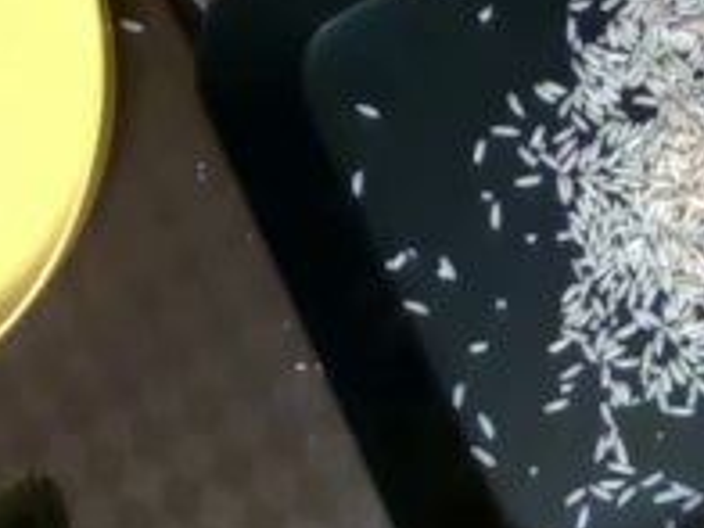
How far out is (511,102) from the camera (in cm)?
28.7

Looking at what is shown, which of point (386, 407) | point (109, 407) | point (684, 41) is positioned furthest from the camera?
point (109, 407)

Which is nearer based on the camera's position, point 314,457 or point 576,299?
point 576,299

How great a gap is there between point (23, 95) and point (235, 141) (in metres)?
0.078

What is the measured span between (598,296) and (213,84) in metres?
0.106

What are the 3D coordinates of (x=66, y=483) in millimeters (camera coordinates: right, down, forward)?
(-78, 60, 341)

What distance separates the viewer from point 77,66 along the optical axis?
1.059ft

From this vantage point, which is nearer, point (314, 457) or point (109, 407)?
point (314, 457)

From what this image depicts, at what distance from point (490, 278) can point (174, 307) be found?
0.089 meters

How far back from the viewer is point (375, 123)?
0.985 ft

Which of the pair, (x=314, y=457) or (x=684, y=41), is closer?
(x=684, y=41)

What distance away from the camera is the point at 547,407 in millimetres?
290

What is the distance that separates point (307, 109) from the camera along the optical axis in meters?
0.305

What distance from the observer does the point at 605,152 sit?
0.915 ft

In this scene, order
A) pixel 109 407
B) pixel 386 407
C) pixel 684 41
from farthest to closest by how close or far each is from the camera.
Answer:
pixel 109 407 → pixel 386 407 → pixel 684 41

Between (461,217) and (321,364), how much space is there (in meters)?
0.050

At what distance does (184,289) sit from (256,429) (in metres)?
0.042

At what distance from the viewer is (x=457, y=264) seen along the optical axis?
29.5 cm

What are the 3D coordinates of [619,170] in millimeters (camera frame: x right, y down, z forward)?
(65, -23, 278)

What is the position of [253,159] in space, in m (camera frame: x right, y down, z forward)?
(-0.024, -0.026, 0.294)

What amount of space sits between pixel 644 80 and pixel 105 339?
0.535 ft

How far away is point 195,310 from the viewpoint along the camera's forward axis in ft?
1.058

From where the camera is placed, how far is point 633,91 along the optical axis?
0.275m
